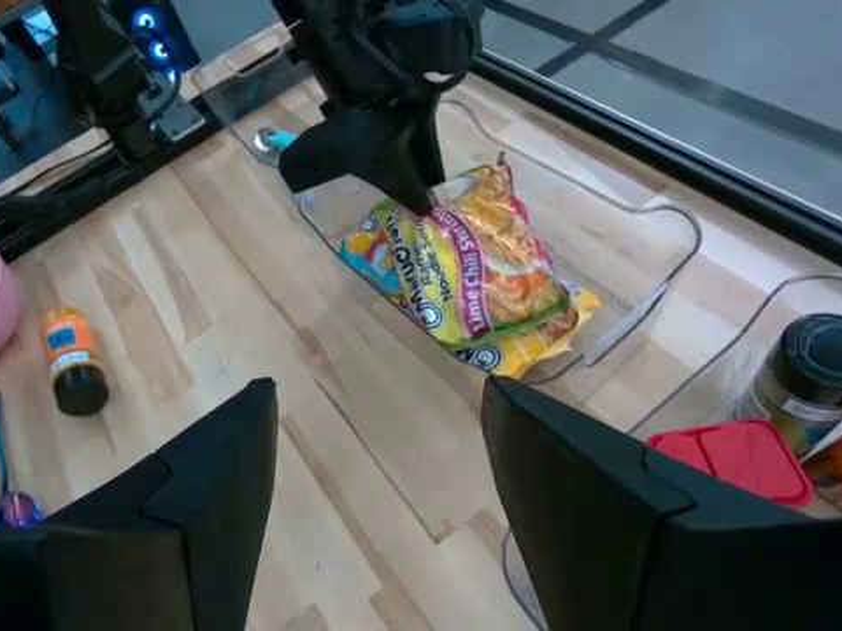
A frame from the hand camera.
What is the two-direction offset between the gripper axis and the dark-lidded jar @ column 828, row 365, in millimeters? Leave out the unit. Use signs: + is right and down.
[231, 67]

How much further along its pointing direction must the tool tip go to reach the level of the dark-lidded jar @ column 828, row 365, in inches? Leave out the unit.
6.2

